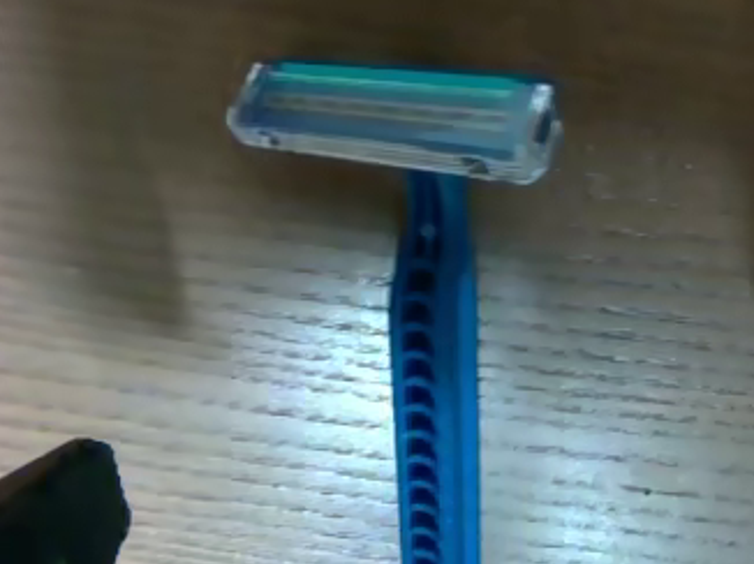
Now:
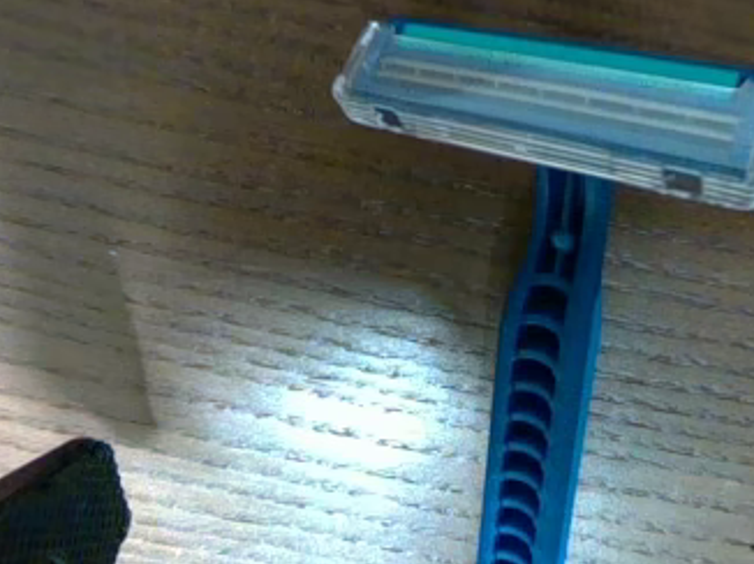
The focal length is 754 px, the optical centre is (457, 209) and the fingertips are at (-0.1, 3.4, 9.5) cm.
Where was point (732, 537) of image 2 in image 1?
[626, 483]
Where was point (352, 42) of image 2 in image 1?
[242, 81]
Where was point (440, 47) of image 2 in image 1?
[304, 79]
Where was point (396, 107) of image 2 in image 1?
[274, 129]
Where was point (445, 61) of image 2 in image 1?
[308, 90]
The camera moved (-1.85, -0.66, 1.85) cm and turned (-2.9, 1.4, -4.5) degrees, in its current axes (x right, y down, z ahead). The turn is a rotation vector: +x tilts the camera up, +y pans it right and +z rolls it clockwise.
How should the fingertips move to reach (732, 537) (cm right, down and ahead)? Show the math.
Match in image 1: (626, 483)
Lens distortion: small
Without the rotation = (626, 483) rotated by (2.9, -1.4, 4.5) degrees = (584, 451)
Disparity in x = 584 - 732 = -148 px
Pixels from centre = 584 - 457 = 127 px
Depth = (focal length * move right - pixels from centre * move ahead) / disparity = (754 * (-1.85) - 127 * 1.85) / (-148) = (-1394.9 - 234.95) / (-148) = -1629.85 / (-148) = 11.0 cm
Right of the camera = (x - centre x) * depth / focal length = (732 - 457) * 11.0 / 754 = 4.0 cm
Down from the camera = (y - centre y) * depth / focal length = (537 - 209) * 11.0 / 754 = 4.8 cm
From the fingertips = (right, down, depth) - fingertips = (4.0, 4.8, 11.0) - (-0.1, 3.4, 9.5) = (4.1, 1.4, 1.5) cm
Between the fingers? no
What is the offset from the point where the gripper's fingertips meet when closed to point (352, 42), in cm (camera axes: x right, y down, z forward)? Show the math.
Match in image 1: (242, 81)
Lens distortion: small
Without the rotation = (242, 81) rotated by (2.9, -1.4, 4.5) degrees = (232, 23)
Disparity in x = 232 - 352 = -120 px
Pixels from centre = 232 - 457 = -225 px
Depth = (focal length * move right - pixels from centre * move ahead) / disparity = (754 * (-1.85) - (-225) * 1.85) / (-120) = (-1394.9 - (-416.25)) / (-120) = -978.65 / (-120) = 8.2 cm
Right of the camera = (x - centre x) * depth / focal length = (352 - 457) * 8.2 / 754 = -1.1 cm
Down from the camera = (y - centre y) * depth / focal length = (42 - 209) * 8.2 / 754 = -1.8 cm
From the fingertips = (right, down, depth) - fingertips = (-1.1, -1.8, 8.2) - (-0.1, 3.4, 9.5) = (-1.0, -5.2, -1.3) cm
Between the fingers? no
